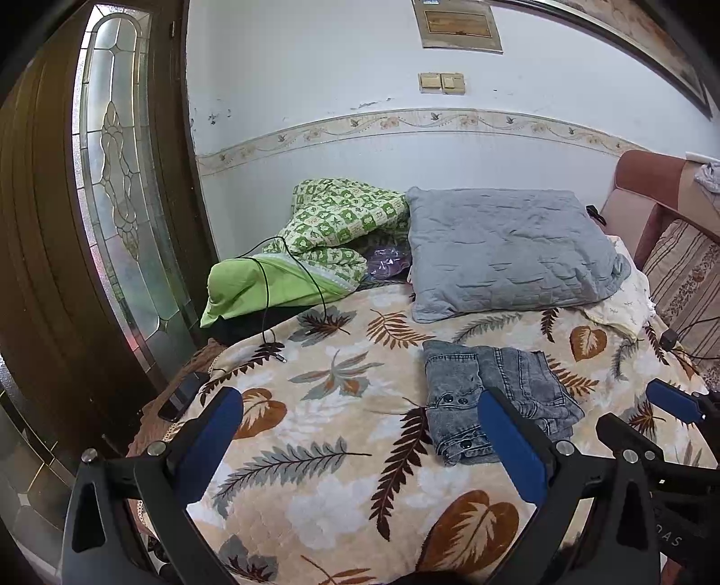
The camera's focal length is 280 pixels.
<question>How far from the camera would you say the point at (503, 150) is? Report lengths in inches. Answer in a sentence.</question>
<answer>That's 31.8 inches.</answer>
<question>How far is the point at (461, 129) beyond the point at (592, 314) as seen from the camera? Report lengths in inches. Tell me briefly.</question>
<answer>10.3 inches.</answer>
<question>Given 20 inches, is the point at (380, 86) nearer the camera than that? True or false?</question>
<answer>false</answer>
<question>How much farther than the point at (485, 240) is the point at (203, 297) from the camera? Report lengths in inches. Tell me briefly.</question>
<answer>Around 16.3 inches, I think.</answer>
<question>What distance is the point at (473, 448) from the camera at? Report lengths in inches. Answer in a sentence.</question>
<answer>I'd say 11.5 inches.</answer>
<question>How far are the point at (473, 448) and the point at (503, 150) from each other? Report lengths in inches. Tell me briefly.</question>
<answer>About 39.7 inches apart.</answer>
